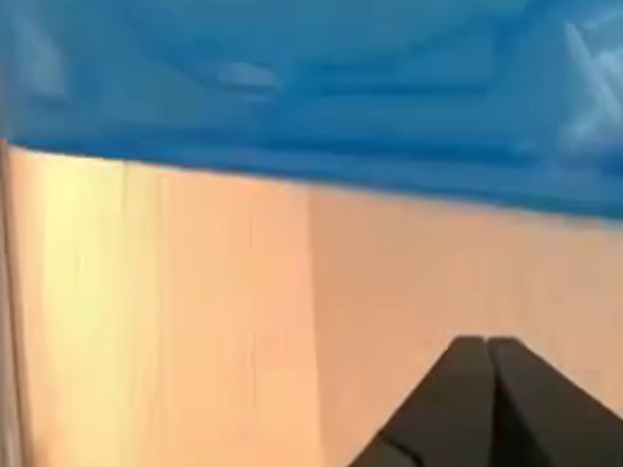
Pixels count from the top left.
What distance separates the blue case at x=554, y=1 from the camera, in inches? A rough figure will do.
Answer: The camera is 7 inches from the blue case at x=554, y=1.
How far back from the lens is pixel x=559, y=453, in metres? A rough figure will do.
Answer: I'd say 0.07 metres.
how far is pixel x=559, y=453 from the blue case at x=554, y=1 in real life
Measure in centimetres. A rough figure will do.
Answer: About 15 centimetres.
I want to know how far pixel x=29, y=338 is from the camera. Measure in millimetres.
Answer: Looks like 235 millimetres.
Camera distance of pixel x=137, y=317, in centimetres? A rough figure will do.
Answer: 22 centimetres from the camera.
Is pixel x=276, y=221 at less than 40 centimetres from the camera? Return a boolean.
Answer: True
